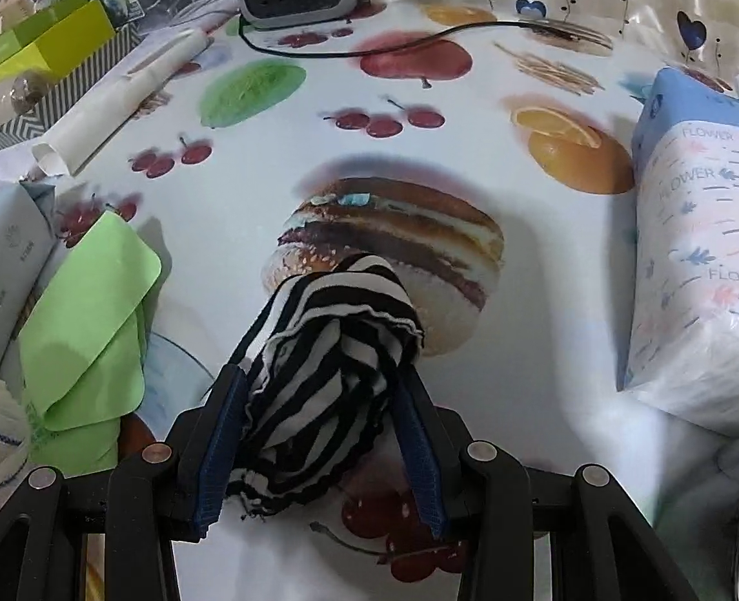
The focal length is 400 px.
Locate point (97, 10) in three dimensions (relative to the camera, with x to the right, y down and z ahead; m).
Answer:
(-0.358, -0.397, 0.335)

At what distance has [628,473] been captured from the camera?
0.105 m

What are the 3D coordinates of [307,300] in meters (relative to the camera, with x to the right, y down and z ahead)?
(-0.016, 0.000, 0.103)

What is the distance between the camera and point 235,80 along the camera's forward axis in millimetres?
263

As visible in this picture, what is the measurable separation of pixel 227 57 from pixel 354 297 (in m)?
0.317

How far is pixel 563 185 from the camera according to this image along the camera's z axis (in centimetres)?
17.0

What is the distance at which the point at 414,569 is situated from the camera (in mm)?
100

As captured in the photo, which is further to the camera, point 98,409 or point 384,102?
point 384,102

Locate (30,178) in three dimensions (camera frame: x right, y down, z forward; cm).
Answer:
(-31.5, -11.3, 25.8)

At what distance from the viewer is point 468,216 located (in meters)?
0.165

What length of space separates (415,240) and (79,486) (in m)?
0.143

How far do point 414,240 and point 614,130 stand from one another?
154 millimetres

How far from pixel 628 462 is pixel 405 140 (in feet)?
0.588

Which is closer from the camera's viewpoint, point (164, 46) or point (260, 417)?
point (260, 417)

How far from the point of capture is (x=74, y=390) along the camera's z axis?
0.110m

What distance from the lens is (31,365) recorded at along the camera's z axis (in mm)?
114

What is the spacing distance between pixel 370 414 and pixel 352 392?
0.013m

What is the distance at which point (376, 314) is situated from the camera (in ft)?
0.340

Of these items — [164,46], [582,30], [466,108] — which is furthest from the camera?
[164,46]

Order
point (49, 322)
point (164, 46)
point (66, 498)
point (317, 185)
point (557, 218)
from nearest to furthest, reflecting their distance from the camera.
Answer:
1. point (66, 498)
2. point (49, 322)
3. point (557, 218)
4. point (317, 185)
5. point (164, 46)

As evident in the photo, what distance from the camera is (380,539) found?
106 millimetres

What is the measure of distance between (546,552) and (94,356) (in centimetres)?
16.9

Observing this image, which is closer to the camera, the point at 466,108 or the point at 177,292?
the point at 177,292
